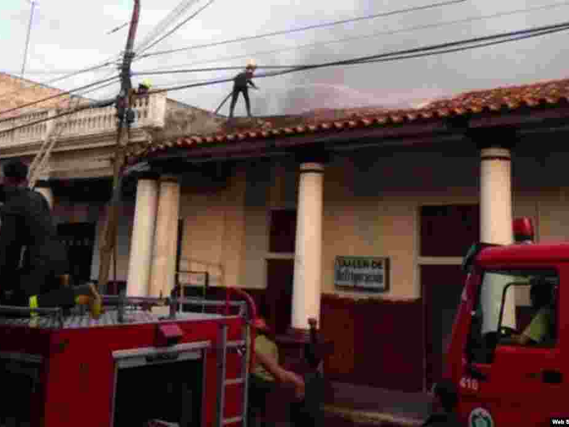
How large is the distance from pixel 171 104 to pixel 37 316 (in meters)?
9.76

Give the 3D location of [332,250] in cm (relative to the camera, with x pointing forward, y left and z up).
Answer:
(1098, -99, -76)

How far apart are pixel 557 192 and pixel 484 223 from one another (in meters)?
1.88

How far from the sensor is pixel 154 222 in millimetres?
11871

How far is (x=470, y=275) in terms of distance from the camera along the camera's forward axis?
4.66 m

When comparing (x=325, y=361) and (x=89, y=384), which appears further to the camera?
(x=325, y=361)

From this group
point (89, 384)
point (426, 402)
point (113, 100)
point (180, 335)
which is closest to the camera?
point (89, 384)

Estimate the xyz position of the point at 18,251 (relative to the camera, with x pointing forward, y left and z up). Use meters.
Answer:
(4.49, 2.24, -0.32)

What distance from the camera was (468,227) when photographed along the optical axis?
31.5 ft

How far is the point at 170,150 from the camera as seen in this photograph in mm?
10854

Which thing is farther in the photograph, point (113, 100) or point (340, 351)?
point (113, 100)

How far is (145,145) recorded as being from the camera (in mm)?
11597

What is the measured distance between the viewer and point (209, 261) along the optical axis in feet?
40.8

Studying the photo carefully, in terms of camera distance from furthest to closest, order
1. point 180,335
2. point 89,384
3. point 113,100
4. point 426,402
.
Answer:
point 113,100 → point 426,402 → point 180,335 → point 89,384

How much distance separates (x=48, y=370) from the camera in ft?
11.1

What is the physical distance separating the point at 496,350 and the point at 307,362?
16.1ft

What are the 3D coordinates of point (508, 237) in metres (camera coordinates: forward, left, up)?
(7.85, -3.30, -0.36)

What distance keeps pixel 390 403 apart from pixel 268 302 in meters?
3.84

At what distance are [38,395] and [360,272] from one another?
306 inches

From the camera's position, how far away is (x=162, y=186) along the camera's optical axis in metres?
11.5

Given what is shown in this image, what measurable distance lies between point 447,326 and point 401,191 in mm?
2681

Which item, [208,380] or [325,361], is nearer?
[208,380]

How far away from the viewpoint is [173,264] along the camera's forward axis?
1159cm
